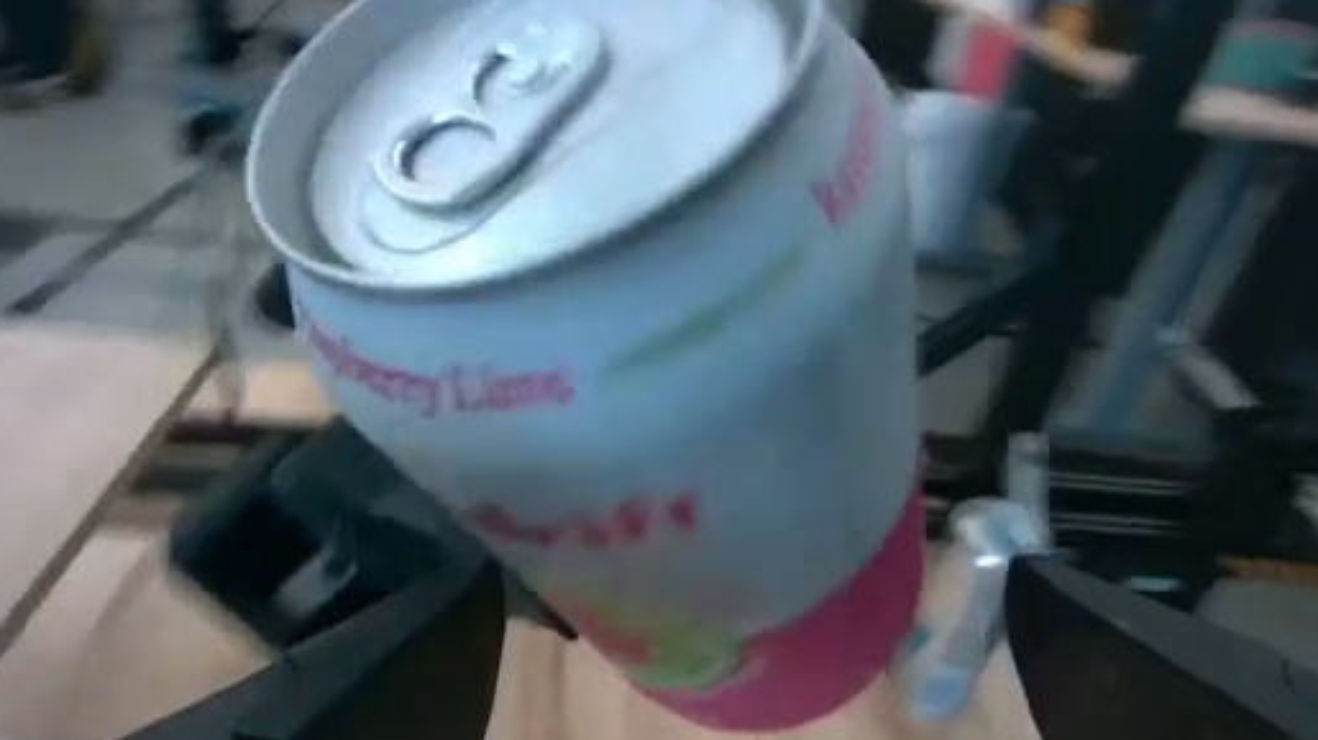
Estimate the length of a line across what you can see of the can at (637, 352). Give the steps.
Real span ≈ 5.8 cm
Edge pixels: (315, 365), (911, 341)
Span in pixels = √((911 − 315)² + (365 − 341)²) = 596 px
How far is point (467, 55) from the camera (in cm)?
8.0
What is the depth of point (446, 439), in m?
0.073
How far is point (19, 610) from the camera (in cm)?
30.7
